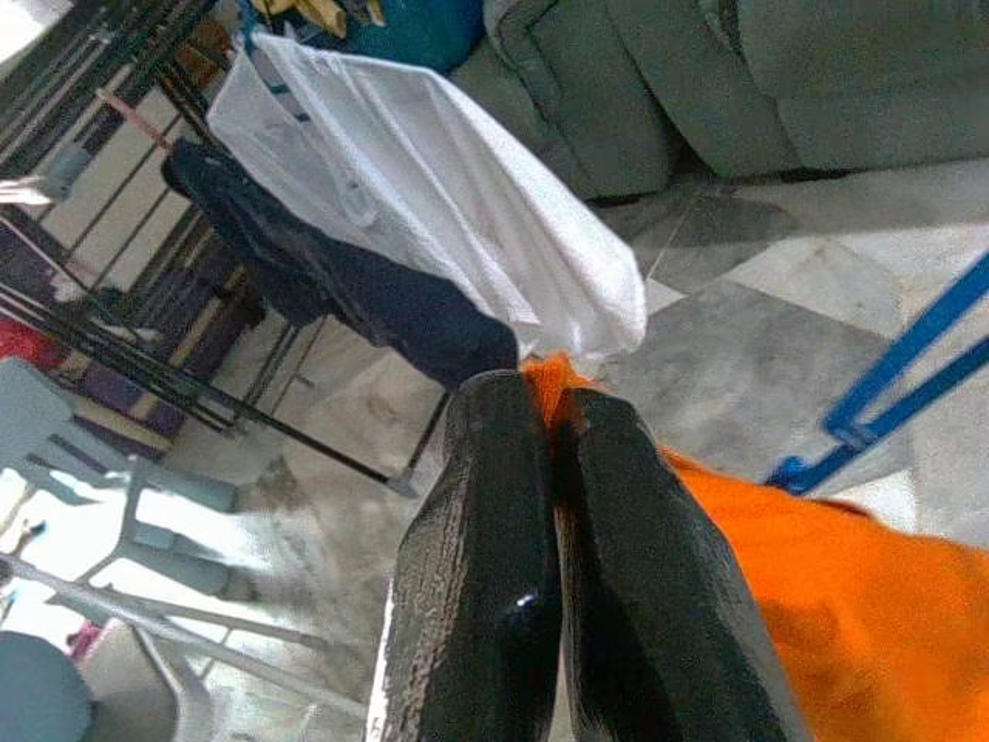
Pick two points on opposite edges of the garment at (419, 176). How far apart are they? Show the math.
Real size ≈ 56.2 cm
Edges: (233, 64), (645, 312)
Size in the image = √((645 − 233)² + (312 − 64)²) = 481 px
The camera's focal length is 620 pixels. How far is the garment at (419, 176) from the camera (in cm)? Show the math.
Distance = focal length × real size / size in the image = 620 × 56.2 / 481 = 72.4 cm
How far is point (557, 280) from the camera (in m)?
0.814
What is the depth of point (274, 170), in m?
0.724
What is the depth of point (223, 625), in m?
1.009
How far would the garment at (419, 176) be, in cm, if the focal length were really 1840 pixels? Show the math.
Distance = focal length × real size / size in the image = 1840 × 56.2 / 481 = 215.0 cm
